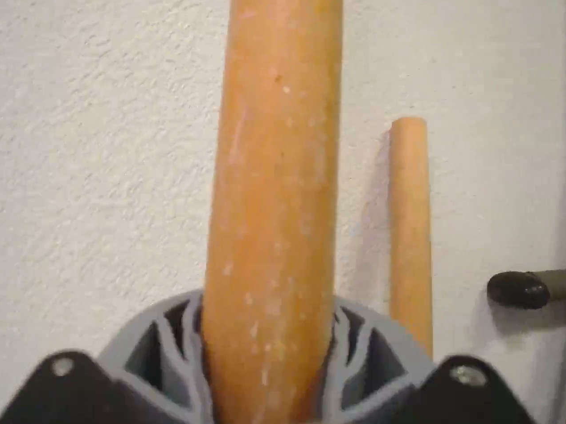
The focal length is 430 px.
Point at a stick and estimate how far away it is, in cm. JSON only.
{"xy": [268, 294], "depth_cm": 9.4}
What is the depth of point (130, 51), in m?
0.277
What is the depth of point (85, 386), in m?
0.075
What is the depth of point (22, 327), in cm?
23.7
